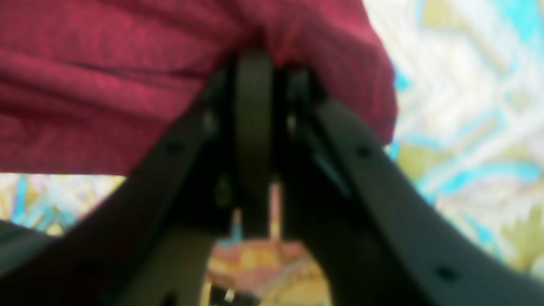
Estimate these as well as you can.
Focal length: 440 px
1. how far between the spot at pixel 365,255 and the spot at pixel 349,240
Use cm. Reply in plain English.
~0.6cm
2. The spot at pixel 460,56 or the spot at pixel 2,124, which one's closer? Reply in plain English.
The spot at pixel 460,56 is nearer the lens.
3. The spot at pixel 150,83 and the spot at pixel 349,240: which of them is farther from the lens? Reply in plain English.
The spot at pixel 150,83, it's more distant.
